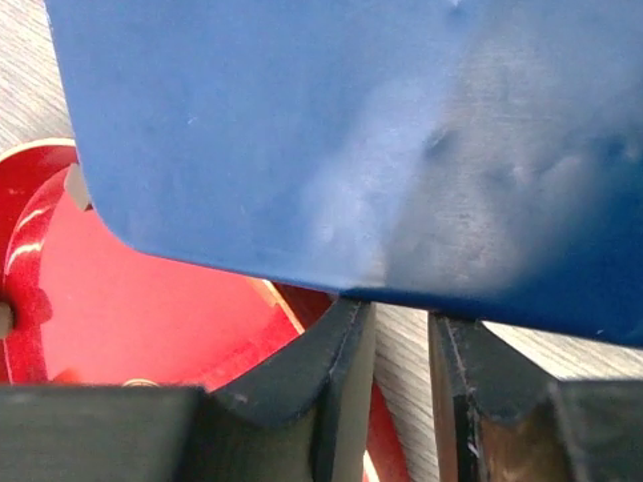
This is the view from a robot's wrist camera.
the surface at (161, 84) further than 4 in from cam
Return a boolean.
True
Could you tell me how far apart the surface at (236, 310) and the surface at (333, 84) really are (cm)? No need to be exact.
14 cm.
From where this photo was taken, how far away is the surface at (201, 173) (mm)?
147 mm.
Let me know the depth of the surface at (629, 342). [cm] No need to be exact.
9 cm.
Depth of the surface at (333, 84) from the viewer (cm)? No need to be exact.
12 cm.
